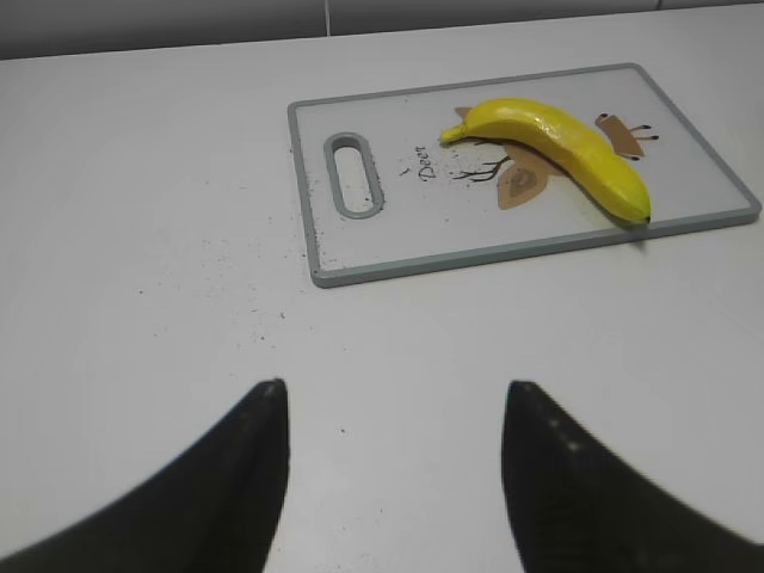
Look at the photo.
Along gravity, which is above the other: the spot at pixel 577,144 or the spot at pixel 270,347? The spot at pixel 577,144 is higher.
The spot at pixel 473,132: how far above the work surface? It's 1.9cm up.
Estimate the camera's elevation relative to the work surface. The camera is at 33.7cm.
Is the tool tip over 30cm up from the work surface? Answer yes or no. No.
